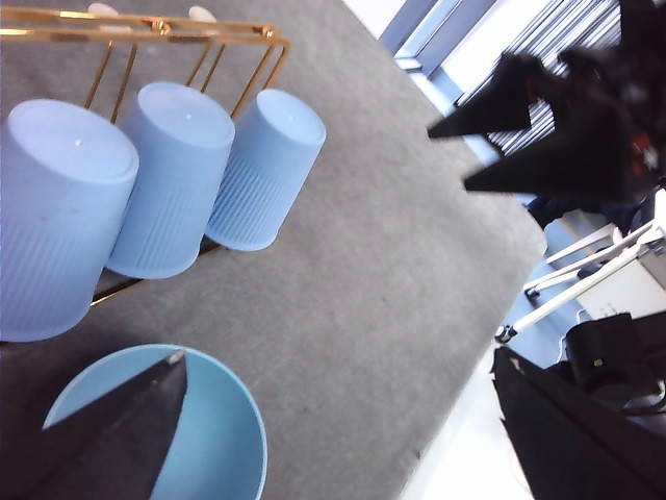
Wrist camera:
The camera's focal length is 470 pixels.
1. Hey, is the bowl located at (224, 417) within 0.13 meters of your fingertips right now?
no
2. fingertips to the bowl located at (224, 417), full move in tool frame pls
0.076 meters left, 0.135 meters down, 0.142 meters forward
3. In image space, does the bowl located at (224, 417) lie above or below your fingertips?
below
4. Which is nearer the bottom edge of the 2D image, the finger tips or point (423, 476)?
point (423, 476)
